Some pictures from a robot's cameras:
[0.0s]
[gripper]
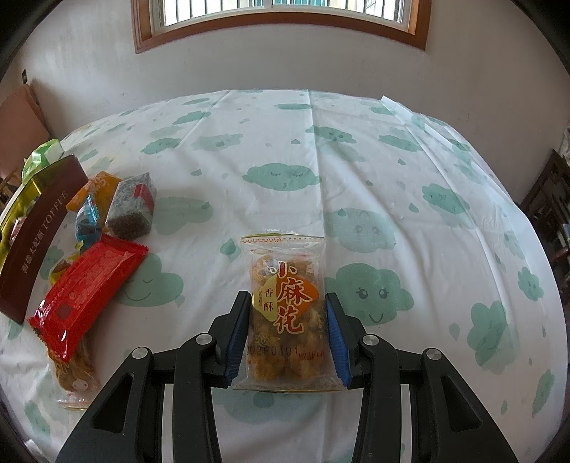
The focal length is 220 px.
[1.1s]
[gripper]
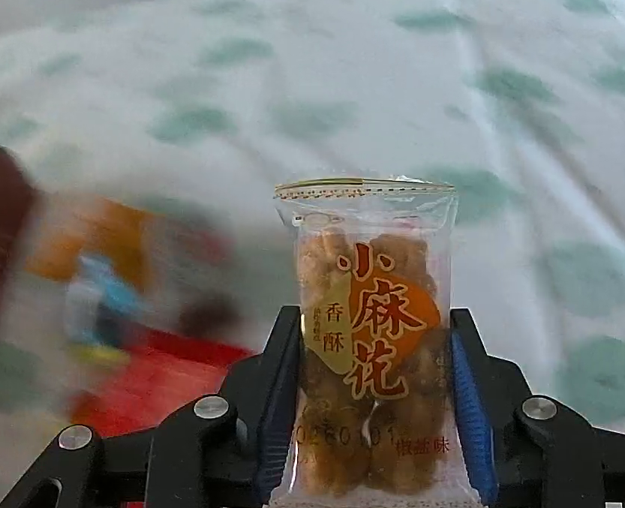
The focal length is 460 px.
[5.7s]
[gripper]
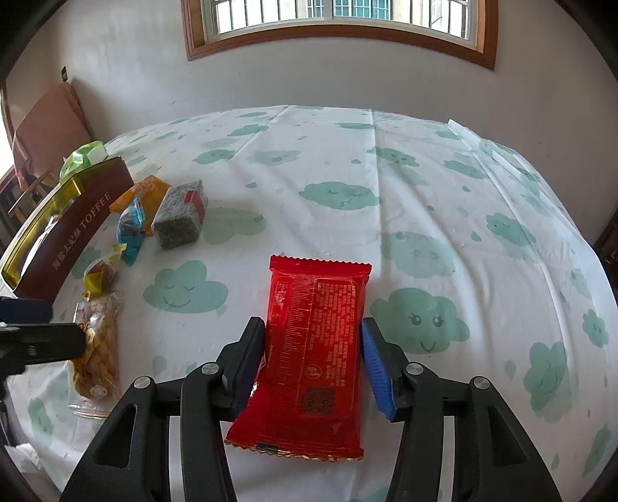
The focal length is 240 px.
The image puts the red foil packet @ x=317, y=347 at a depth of 11 cm.
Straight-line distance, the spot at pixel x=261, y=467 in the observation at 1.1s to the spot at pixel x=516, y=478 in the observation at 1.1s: 4 cm.
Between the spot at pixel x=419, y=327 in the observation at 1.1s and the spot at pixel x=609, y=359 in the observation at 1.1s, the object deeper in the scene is the spot at pixel x=609, y=359 in the observation at 1.1s.
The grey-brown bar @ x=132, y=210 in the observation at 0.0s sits 14 cm from the camera.
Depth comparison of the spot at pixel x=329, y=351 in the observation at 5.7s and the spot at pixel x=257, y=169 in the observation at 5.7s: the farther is the spot at pixel x=257, y=169 in the observation at 5.7s.
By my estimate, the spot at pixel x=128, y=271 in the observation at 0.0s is 13 cm from the camera.
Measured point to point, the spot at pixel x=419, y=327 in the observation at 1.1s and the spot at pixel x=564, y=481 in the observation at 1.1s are 6 cm apart.
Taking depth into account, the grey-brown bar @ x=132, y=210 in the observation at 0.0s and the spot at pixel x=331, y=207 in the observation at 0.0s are 16 cm apart.
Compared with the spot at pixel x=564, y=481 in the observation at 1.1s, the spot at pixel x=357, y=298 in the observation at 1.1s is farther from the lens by 6 cm.
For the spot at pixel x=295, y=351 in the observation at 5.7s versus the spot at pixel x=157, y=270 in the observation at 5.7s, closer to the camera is the spot at pixel x=295, y=351 in the observation at 5.7s.
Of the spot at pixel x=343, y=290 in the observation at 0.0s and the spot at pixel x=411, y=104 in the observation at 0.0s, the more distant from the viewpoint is the spot at pixel x=411, y=104 in the observation at 0.0s.
